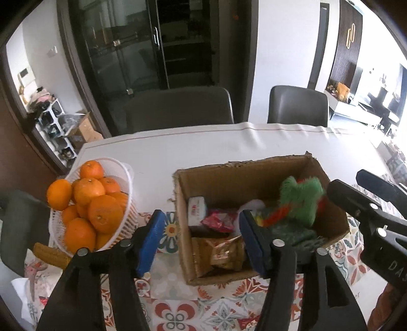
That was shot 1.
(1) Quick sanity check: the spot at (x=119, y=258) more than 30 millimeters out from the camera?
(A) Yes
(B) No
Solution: A
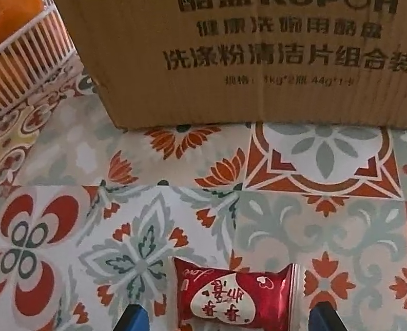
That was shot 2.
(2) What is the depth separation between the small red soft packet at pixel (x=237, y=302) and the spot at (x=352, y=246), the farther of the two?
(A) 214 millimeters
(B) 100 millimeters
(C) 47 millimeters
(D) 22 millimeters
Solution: D
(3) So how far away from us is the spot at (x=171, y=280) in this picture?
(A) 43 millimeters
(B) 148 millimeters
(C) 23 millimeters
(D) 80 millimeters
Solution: B
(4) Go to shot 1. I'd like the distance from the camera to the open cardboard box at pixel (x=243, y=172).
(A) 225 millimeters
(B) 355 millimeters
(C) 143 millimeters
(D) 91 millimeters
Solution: A
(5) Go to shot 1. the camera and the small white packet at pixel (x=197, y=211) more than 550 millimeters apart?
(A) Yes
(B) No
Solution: B
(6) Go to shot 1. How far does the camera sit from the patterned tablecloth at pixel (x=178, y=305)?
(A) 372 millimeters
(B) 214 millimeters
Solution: B
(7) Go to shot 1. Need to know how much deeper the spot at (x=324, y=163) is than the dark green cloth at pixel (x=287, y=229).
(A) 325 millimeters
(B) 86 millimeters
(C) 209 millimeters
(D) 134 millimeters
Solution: C
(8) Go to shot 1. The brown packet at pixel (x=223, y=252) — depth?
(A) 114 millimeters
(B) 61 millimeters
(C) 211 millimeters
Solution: C
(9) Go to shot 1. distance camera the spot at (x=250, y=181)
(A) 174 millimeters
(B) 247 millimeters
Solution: B
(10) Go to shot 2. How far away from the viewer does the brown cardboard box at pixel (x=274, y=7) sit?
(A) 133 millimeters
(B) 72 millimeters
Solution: A
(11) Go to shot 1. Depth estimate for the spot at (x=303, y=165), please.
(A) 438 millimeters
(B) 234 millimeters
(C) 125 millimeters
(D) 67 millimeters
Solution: B
